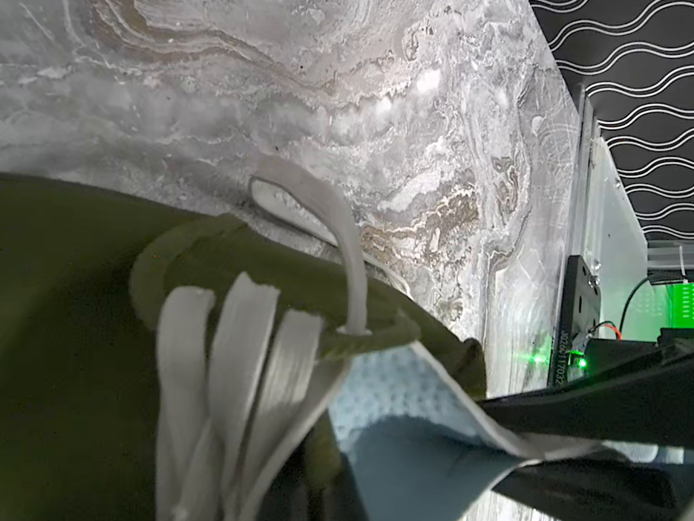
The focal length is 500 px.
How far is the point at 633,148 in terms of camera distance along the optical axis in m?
0.605

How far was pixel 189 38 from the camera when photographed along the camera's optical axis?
6.86 inches

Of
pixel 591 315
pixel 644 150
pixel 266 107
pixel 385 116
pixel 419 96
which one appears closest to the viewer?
pixel 266 107

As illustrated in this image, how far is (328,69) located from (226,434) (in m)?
0.185

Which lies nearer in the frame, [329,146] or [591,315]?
[329,146]

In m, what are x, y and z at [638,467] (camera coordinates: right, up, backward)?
(0.102, -0.066, -0.190)

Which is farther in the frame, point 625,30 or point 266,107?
point 625,30

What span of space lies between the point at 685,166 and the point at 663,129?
6.2cm

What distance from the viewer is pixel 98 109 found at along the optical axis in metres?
0.149

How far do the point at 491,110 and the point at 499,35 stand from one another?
65mm

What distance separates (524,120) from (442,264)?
17.7 cm

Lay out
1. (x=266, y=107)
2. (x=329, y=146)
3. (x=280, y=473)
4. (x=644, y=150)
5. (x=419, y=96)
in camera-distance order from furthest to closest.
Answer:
(x=644, y=150) > (x=419, y=96) > (x=329, y=146) > (x=266, y=107) > (x=280, y=473)

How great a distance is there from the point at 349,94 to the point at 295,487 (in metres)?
0.193

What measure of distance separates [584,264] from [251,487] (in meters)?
0.463

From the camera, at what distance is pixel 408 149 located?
28.0 centimetres

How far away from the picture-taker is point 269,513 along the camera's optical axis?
0.082 m

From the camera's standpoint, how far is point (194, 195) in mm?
175

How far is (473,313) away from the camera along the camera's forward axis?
1.084ft

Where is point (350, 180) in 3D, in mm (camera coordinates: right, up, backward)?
(1, 38, -242)

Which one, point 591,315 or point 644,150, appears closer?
point 591,315

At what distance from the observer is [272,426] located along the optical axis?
0.086 m

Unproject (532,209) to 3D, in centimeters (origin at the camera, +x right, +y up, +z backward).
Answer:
(14.9, 4.1, -41.1)

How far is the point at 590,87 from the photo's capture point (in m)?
0.558
